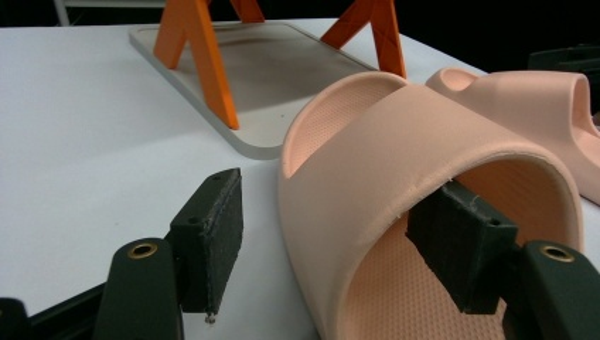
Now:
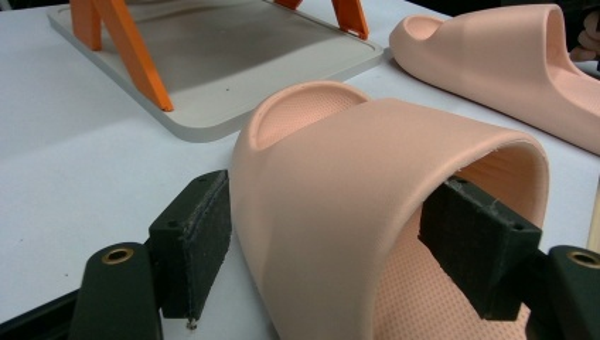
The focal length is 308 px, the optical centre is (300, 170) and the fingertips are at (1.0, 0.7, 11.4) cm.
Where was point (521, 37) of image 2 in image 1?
[549, 99]
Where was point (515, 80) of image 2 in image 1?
[541, 136]
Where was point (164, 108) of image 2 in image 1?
[232, 126]
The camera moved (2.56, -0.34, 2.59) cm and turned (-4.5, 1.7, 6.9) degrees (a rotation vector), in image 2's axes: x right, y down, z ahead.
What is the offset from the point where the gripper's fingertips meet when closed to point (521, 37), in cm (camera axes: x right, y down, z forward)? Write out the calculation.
Same point in image 1: (549, 99)
Lens distortion: small
Corrected for the turn = (549, 99) rotated by (4.5, -1.7, -6.9) degrees = (529, 46)
Parallax in y = 46 − 37 = 9 px, too small to triangulate
Estimated depth ≈ 23.9 cm
Right of the camera ≈ 17.4 cm
Down from the camera ≈ -10.4 cm
From the fingertips = (right, down, depth) − fingertips = (17.4, -10.4, 23.9) − (1.0, 0.7, 11.4) = (16.4, -11.1, 12.5) cm
Is that point where the fingertips would close? no
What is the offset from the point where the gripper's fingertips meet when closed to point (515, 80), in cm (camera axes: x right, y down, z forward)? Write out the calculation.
Same point in image 1: (541, 136)
Lens distortion: small
Corrected for the turn = (541, 136) rotated by (4.5, -1.7, -6.9) degrees = (523, 84)
Parallax in x = 523 − 515 = 8 px, too small to triangulate
Estimated depth ≈ 25.1 cm
Right of the camera ≈ 17.8 cm
Down from the camera ≈ -7.4 cm
From the fingertips = (right, down, depth) − fingertips = (17.8, -7.4, 25.1) − (1.0, 0.7, 11.4) = (16.8, -8.1, 13.7) cm
Is that point where the fingertips would close? no
